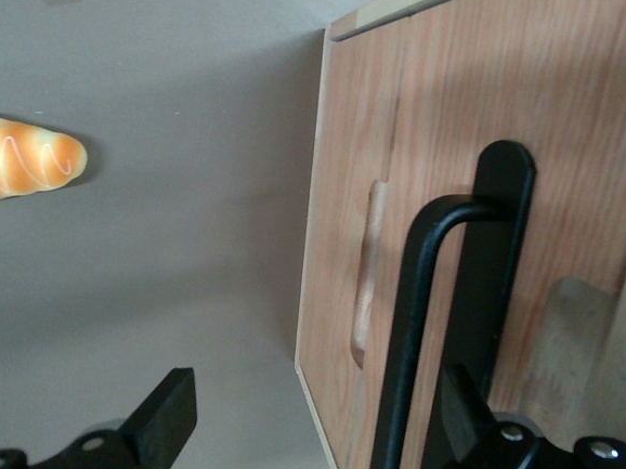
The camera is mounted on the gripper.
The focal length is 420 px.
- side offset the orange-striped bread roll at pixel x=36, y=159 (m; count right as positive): -0.208
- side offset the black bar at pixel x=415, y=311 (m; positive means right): 0.035
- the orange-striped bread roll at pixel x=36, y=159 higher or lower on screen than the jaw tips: higher
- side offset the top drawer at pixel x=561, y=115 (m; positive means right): 0.077
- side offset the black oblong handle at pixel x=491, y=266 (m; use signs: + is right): 0.063
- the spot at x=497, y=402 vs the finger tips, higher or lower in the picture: lower
